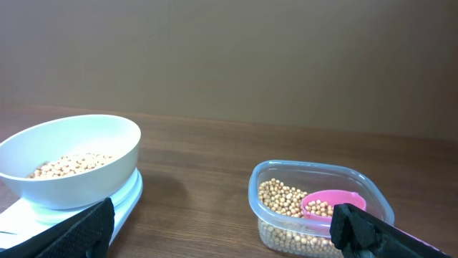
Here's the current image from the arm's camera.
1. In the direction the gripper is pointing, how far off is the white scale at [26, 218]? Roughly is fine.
about 14cm
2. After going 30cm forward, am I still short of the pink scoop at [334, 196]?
no
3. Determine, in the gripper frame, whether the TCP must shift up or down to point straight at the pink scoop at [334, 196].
down
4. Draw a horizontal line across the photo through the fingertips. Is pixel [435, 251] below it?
yes
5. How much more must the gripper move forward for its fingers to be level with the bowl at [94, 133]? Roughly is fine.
about 27cm
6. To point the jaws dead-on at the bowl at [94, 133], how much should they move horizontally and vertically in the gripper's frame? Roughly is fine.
left by 22cm and down by 9cm
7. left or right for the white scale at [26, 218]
left
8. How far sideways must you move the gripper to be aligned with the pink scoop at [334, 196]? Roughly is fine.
right by 14cm
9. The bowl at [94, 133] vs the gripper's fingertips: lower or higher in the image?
higher
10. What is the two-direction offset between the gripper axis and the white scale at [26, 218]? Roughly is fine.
left by 25cm and down by 15cm
